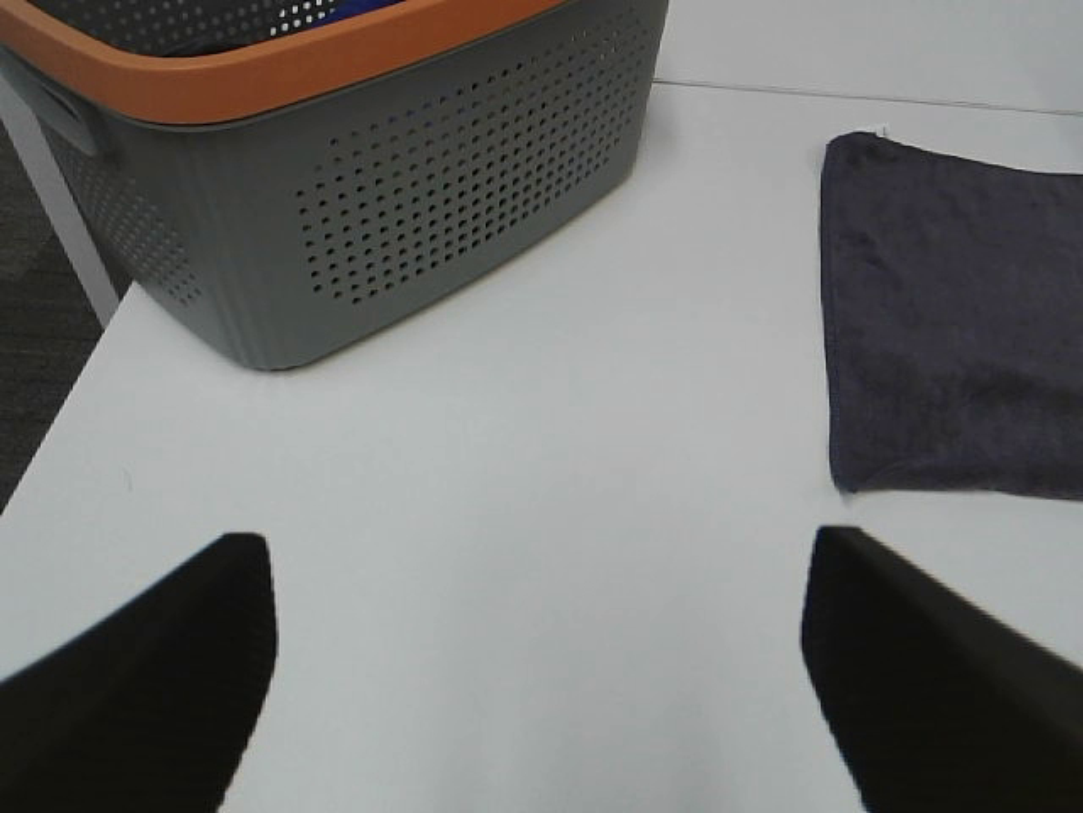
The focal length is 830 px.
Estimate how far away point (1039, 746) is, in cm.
7.0
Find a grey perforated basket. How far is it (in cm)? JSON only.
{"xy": [291, 229], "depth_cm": 40.0}
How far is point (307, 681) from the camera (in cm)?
36.0
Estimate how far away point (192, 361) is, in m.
0.479
